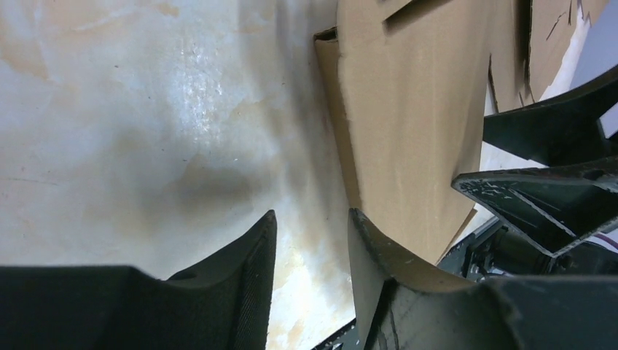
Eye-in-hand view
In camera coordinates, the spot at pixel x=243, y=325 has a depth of 0.07 m.
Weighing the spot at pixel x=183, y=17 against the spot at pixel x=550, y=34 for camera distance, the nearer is the spot at pixel x=183, y=17.
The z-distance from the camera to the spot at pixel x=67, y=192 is 0.10 m.
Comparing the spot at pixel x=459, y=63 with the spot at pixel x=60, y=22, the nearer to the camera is the spot at pixel x=60, y=22.
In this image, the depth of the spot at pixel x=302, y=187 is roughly 0.18 m.
